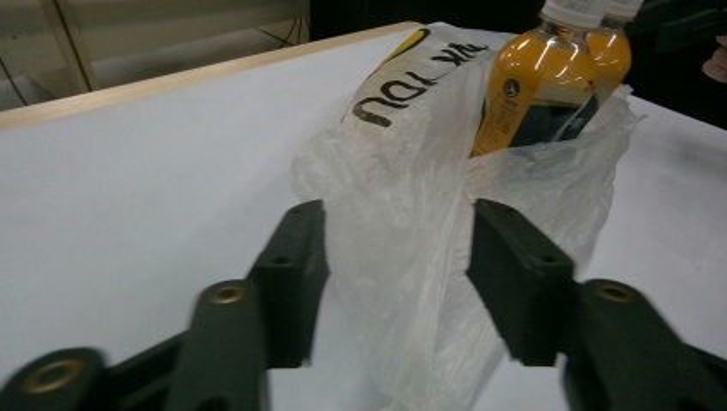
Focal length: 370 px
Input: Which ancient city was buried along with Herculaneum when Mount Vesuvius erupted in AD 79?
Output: Pompeii
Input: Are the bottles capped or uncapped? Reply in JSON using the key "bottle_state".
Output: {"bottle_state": "capped"}
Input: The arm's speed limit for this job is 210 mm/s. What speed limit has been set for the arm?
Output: 210 mm/s
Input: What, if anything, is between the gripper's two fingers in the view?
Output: A thin whitish plastic bag
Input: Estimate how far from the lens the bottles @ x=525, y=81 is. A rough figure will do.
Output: 0.21 m
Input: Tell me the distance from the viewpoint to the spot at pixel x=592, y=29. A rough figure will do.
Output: 0.20 m
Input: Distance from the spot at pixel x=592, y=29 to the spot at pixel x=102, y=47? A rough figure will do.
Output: 1.55 m
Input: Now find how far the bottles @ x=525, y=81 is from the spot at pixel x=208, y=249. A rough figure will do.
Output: 0.22 m
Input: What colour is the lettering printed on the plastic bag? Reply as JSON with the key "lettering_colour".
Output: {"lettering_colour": "black"}
